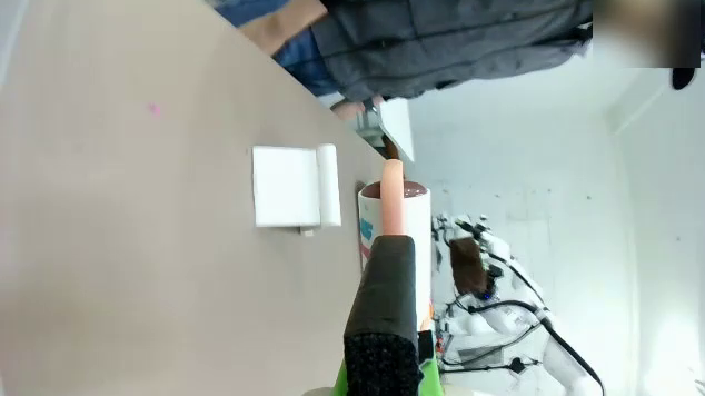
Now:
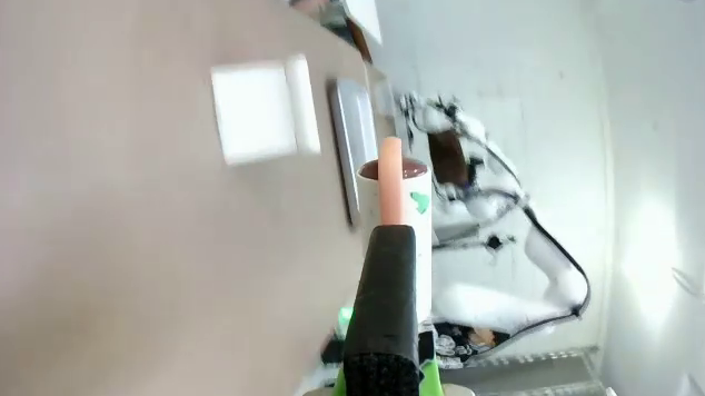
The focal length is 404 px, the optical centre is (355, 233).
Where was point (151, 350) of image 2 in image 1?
[161, 360]
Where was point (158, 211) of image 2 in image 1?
[191, 244]
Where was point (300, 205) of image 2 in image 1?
[320, 285]
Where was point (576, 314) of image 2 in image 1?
out of view
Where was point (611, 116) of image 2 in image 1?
[635, 235]
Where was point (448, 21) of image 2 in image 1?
[480, 146]
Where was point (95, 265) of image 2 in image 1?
[129, 266]
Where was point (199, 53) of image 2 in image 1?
[244, 127]
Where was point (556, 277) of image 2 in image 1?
[571, 384]
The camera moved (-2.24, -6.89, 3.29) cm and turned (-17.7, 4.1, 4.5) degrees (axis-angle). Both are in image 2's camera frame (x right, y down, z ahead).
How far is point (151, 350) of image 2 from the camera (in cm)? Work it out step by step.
Same point in image 1: (161, 360)
Lens distortion: too large to triangulate
Estimated depth ≈ 29.0 cm
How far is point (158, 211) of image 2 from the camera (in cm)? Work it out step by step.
Same point in image 1: (191, 244)
Lens distortion: too large to triangulate
Estimated depth ≈ 31.5 cm
